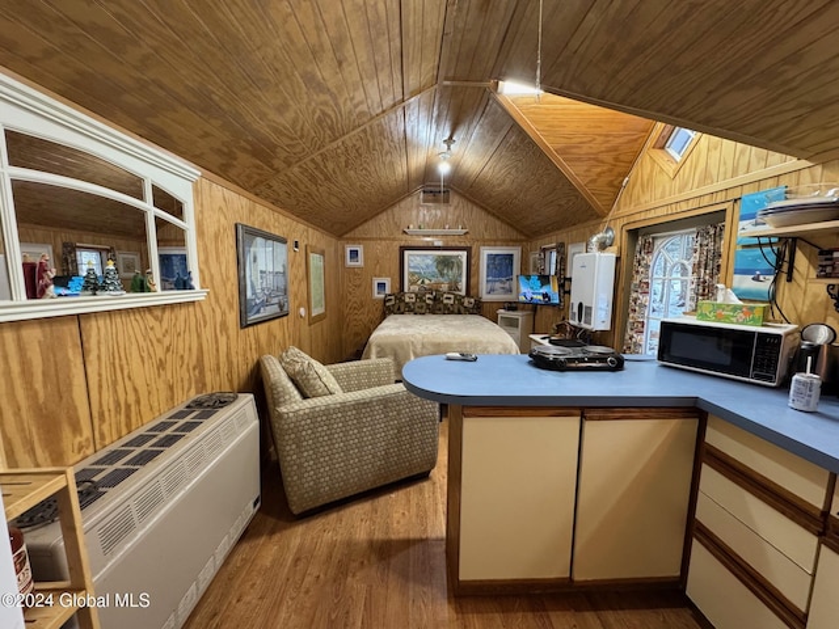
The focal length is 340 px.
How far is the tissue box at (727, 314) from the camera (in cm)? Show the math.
Endpoints: (696, 311), (767, 314)
Real span ~ 34.1 cm
Span in the image = sqrt((767 - 696)**2 + (314 - 311)**2) = 71 px
Distance = focal length * real span / span in the image = 340 * 34.1 / 71 = 163.3 cm
